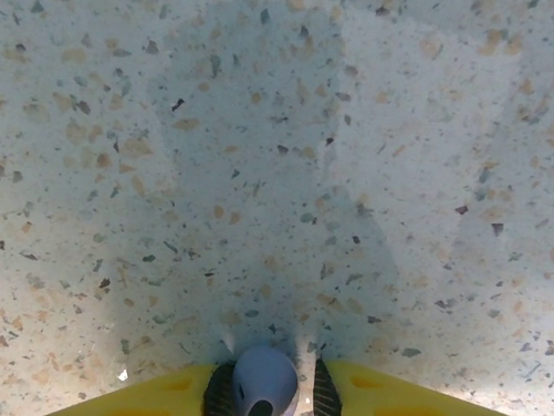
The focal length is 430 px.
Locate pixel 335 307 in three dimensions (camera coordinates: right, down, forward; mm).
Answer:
(12, 20, 88)

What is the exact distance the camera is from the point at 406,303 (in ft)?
0.291

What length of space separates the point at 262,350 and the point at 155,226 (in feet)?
0.107

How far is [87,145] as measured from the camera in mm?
77

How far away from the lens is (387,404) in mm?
69

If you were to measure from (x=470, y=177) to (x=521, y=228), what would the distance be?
0.051 feet

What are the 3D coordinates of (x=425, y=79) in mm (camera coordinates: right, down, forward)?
(26, -22, 77)

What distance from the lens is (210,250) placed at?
0.083m

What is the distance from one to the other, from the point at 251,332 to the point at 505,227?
0.055m

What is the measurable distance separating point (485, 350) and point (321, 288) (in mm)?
39

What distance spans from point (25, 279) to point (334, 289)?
0.061 metres

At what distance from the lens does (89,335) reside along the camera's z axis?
87 mm

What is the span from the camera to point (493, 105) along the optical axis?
0.259ft

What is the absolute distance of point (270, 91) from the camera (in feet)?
0.249

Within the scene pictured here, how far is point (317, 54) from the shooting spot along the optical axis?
7.5cm

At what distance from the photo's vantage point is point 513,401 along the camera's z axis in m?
0.097

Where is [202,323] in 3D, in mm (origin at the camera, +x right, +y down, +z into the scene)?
(-15, 24, 87)
